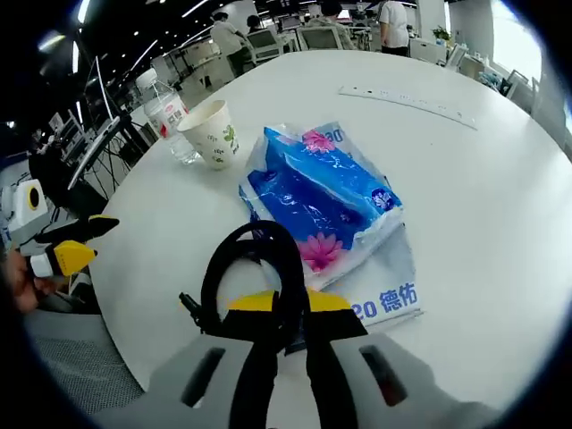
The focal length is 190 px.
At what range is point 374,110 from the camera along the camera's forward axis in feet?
0.839

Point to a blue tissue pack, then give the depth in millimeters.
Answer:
(323, 191), 124 millimeters

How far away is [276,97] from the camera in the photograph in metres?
0.352

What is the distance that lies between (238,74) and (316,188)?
11.943 feet

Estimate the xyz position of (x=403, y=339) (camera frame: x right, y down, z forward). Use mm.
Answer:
(84, 94, 95)

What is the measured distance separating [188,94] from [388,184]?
5.001 meters

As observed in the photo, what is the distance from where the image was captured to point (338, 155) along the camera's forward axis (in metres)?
0.172

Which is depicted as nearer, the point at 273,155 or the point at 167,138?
the point at 273,155

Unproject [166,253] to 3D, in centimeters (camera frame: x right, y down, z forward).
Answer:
(-14.5, 5.0, 18.6)

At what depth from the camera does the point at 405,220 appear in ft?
0.483

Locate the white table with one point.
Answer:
(465,205)

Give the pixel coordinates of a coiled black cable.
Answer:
(244, 256)

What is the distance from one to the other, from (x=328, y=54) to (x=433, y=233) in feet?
2.600

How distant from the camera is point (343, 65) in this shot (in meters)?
0.438

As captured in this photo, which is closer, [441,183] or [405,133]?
[441,183]

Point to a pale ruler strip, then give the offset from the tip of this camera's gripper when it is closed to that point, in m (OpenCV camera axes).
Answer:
(406, 98), offset (0.216, -0.273, 0.139)

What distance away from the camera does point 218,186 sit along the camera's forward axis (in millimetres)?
227

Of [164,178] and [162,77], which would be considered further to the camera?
[162,77]

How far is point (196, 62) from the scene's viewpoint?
3.154 metres

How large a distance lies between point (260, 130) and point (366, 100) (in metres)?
0.200

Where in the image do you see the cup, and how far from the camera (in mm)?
[209,132], 192 mm

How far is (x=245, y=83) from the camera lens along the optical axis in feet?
1.608
